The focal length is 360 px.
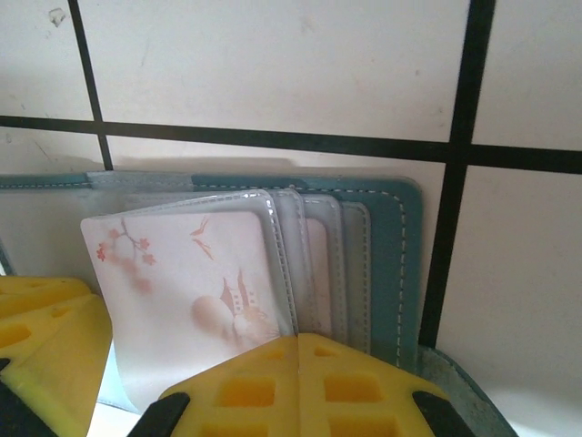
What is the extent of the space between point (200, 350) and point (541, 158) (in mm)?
94

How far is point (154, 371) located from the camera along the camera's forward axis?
0.112m

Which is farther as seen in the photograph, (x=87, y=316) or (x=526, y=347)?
(x=87, y=316)

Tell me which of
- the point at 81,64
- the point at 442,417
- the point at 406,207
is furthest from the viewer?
the point at 81,64

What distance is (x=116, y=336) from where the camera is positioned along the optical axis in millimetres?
112

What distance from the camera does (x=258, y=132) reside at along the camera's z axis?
0.279 ft

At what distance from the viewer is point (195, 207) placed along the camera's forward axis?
89 mm

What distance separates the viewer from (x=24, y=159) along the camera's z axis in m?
0.132

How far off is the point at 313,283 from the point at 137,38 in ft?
0.248

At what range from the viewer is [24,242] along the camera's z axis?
131 mm

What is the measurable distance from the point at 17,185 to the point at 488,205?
0.466ft

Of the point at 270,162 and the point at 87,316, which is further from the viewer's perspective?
the point at 87,316

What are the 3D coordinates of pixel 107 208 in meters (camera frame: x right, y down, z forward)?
(-0.054, -0.004, 0.106)

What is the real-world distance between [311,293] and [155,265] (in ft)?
0.143

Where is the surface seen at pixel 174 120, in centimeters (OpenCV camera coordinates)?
(-3.1, -2.7, 9.5)

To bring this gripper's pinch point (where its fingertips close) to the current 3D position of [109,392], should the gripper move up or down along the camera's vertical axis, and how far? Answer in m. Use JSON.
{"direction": "down", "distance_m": 0.036}

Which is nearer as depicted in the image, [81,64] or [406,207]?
[406,207]

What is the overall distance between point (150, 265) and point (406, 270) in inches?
2.62

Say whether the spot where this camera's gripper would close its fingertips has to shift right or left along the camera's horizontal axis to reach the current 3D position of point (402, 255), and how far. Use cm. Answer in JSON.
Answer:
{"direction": "right", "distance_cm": 2.2}

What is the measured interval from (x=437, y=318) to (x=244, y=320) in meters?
0.048

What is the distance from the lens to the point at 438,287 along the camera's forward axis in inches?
3.11

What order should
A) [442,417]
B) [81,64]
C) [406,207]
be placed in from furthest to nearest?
1. [81,64]
2. [406,207]
3. [442,417]

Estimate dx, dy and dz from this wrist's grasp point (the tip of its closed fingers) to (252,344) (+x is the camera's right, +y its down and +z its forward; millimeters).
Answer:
(-12, -2, 3)

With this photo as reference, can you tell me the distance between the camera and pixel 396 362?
0.290 feet

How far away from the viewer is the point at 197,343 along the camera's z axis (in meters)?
0.102

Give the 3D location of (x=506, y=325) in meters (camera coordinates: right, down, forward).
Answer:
(0.046, 0.022, 0.076)

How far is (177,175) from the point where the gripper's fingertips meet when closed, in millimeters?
58
